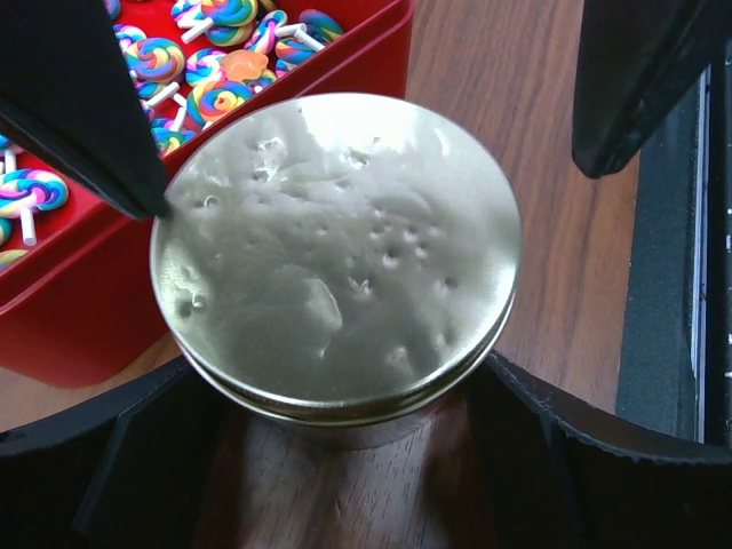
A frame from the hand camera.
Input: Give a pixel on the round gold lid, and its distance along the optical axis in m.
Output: <337, 252>, 0.093 m
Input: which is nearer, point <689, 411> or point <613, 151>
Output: Looks like point <613, 151>.
